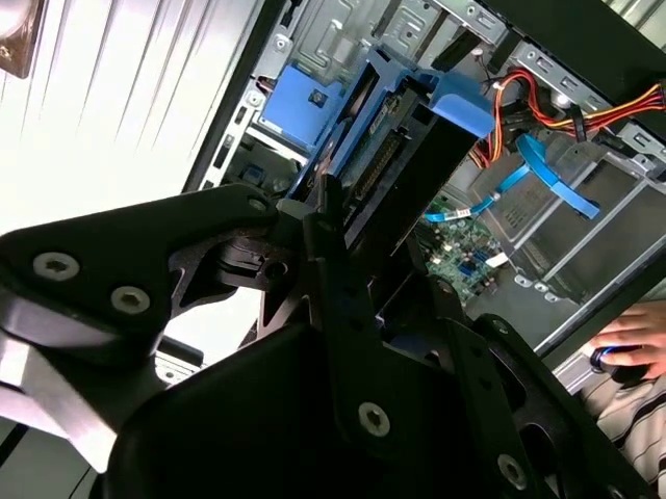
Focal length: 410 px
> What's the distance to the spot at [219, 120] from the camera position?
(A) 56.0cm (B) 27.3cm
(B) 27.3cm
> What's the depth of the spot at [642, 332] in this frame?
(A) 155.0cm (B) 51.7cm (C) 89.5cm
(B) 51.7cm
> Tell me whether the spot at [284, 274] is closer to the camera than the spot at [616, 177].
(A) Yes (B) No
(A) Yes
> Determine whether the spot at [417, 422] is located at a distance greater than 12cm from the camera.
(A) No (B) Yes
(A) No
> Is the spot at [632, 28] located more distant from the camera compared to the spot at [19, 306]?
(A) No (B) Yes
(B) Yes
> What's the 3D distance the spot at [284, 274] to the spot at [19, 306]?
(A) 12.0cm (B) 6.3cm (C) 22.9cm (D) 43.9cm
(B) 6.3cm
